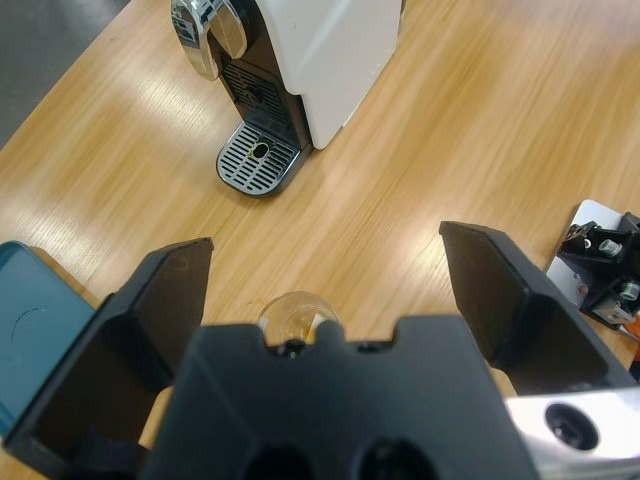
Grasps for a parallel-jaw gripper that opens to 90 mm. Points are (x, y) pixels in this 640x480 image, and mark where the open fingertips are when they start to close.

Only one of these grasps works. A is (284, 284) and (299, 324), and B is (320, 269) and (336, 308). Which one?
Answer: A

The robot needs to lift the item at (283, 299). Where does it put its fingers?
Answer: [[290, 284], [299, 319]]

